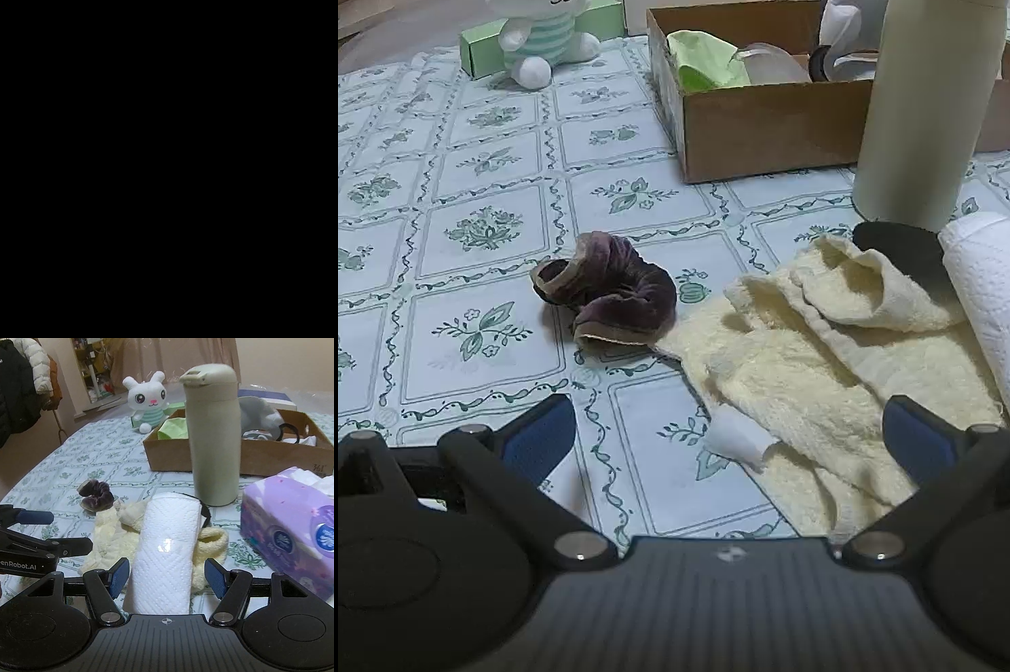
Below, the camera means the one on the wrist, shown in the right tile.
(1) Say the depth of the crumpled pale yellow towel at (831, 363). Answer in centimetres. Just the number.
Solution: 20.0
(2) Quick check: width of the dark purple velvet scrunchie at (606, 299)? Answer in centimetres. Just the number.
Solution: 5.3
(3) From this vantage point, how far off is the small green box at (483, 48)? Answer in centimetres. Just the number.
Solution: 46.3
